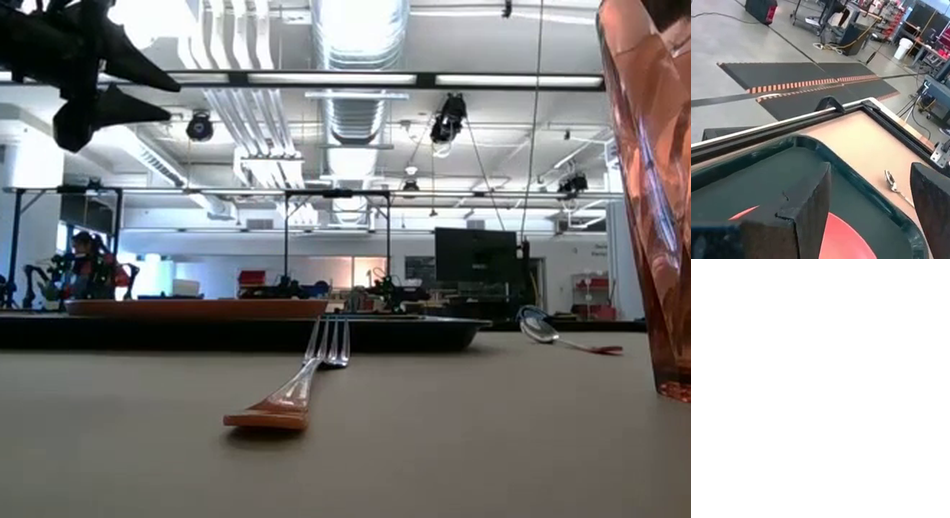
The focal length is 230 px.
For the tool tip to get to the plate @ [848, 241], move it 1.3 cm to the left, 22.6 cm down and 18.3 cm forward.
